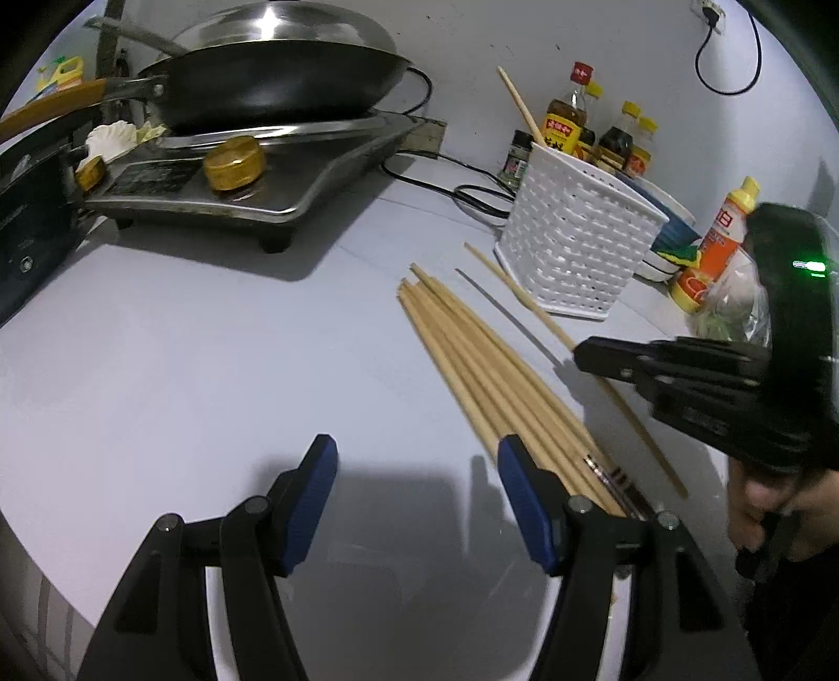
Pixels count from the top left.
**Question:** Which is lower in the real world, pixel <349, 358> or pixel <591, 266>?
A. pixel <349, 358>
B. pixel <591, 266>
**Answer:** A

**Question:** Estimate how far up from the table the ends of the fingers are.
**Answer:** 2.1cm

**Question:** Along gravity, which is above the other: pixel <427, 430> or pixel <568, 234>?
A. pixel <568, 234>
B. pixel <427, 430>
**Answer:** A

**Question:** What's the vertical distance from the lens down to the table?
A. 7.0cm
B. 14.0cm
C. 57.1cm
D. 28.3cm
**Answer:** B

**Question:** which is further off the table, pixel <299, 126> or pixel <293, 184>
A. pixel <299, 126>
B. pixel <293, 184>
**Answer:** A

